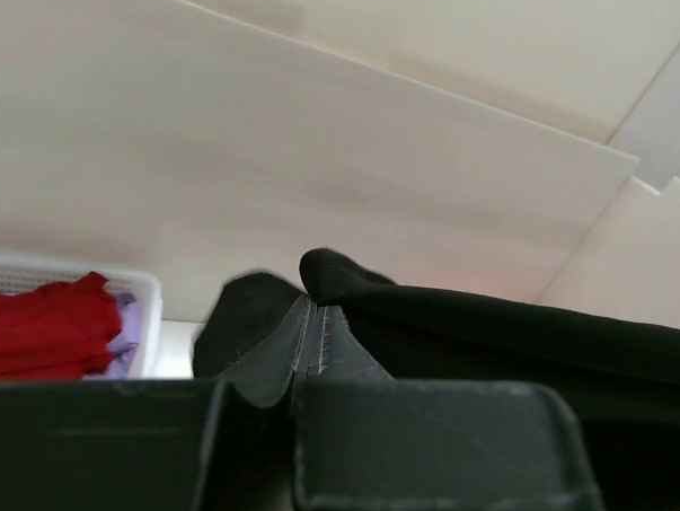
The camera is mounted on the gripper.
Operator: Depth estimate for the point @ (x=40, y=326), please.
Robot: About 65.4 cm
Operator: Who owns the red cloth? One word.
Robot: Unknown
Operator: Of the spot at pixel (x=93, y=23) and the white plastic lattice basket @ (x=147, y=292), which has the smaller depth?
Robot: The spot at pixel (x=93, y=23)
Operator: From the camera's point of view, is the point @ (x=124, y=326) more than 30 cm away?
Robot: Yes
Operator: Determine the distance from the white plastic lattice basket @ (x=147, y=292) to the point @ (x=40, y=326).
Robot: About 16.8 cm
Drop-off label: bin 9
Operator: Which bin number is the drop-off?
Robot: The drop-off is bin 9.
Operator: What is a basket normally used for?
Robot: Holding or carrying things
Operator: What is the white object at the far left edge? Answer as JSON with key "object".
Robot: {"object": "basket"}
